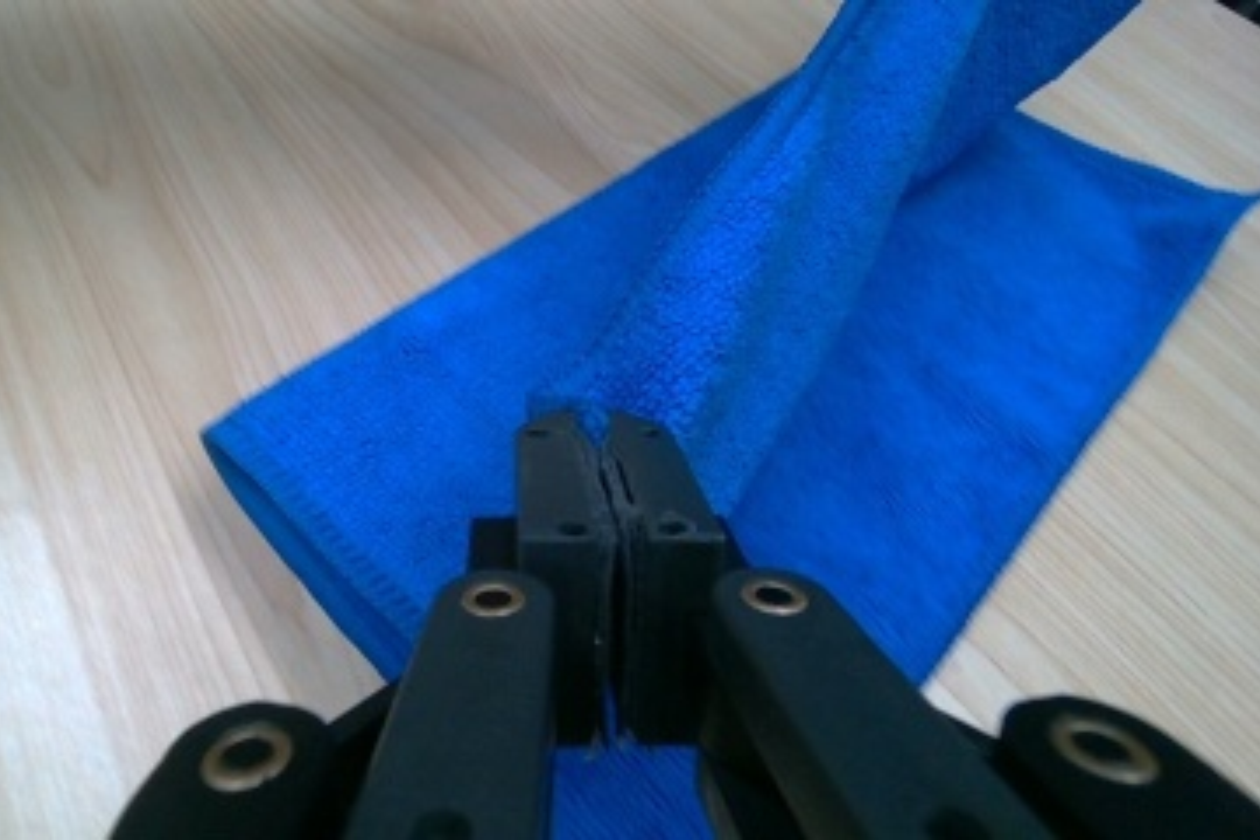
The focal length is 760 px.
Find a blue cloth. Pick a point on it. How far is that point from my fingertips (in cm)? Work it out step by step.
Where the fingertips would meet: pixel (584, 464), depth ~ 11.2 cm
Blue cloth: pixel (964, 229), depth ~ 24.4 cm
Ahead = object depth - fingertip depth = 24.4 - 11.2 = 13.2 cm
Right of the fingertips ~ 13.3 cm
Down from the fingertips ~ -6.8 cm
Straight-line distance = sqrt(ahead**2 + right**2 + down**2) = sqrt(13.2**2 + 13.3**2 + (-6.8)**2) = 19.9 cm
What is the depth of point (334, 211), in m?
0.220
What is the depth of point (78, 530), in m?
0.162
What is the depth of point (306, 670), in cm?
15.2
